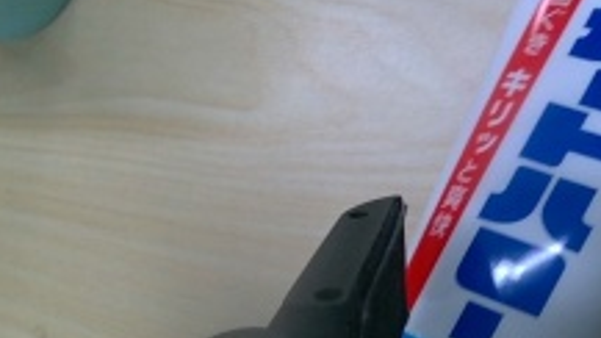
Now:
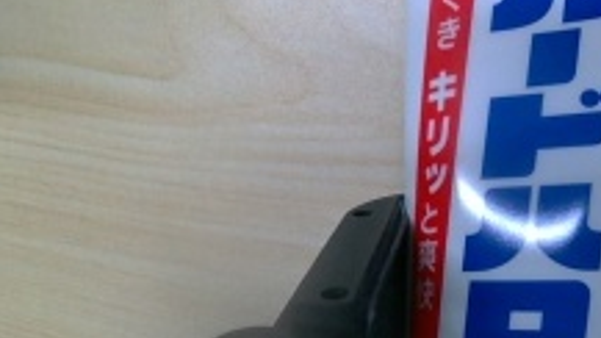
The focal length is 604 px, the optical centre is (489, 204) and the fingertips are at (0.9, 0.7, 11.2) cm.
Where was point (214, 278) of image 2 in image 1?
[266, 270]
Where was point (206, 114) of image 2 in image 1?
[275, 136]
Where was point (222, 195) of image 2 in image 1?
[280, 199]
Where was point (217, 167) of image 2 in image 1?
[279, 177]
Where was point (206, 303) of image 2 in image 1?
[257, 292]
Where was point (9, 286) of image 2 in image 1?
[104, 281]
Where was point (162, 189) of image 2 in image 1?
[234, 196]
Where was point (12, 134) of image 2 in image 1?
[127, 156]
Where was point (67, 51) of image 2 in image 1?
[179, 91]
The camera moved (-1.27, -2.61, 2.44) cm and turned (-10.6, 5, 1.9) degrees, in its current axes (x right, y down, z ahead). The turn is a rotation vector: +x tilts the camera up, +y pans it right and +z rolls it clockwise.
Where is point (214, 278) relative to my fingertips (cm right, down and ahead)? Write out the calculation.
In image 1: (266, 270)
Lens distortion: small
Without the rotation = (266, 270) rotated by (10.6, -5, -1.9) degrees = (206, 167)
Shift in y = 167 - 278 = -111 px
Pixels from centre = 167 - 204 = -37 px
Depth = (focal length * move down - pixels from centre * move ahead) / shift = (604 * (-2.61) - (-37) * 2.44) / (-111) = (-1576.44 - (-90.28)) / (-111) = -1486.16 / (-111) = 13.4 cm
Right of the camera = (x - centre x) * depth / focal length = (214 - 489) * 13.4 / 604 = -6.1 cm
Down from the camera = (y - centre y) * depth / focal length = (278 - 204) * 13.4 / 604 = 1.6 cm
From the fingertips = (right, down, depth) - fingertips = (-6.1, 1.6, 13.4) - (0.9, 0.7, 11.2) = (-7.0, 0.9, 2.2) cm
Would closing now pinch that exact spot? no
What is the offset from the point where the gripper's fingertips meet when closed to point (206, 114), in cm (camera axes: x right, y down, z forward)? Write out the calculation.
In image 1: (275, 136)
Lens distortion: small
Without the rotation = (275, 136) rotated by (10.6, -5, -1.9) degrees = (199, 23)
Shift in y = 23 - 114 = -91 px
Pixels from centre = 23 - 204 = -181 px
Depth = (focal length * move down - pixels from centre * move ahead) / shift = (604 * (-2.61) - (-181) * 2.44) / (-91) = (-1576.44 - (-441.64)) / (-91) = -1134.8 / (-91) = 12.5 cm
Right of the camera = (x - centre x) * depth / focal length = (206 - 489) * 12.5 / 604 = -5.9 cm
Down from the camera = (y - centre y) * depth / focal length = (114 - 204) * 12.5 / 604 = -1.9 cm
From the fingertips = (right, down, depth) - fingertips = (-5.9, -1.9, 12.5) - (0.9, 0.7, 11.2) = (-6.8, -2.6, 1.3) cm
Would closing now pinch that exact spot? no
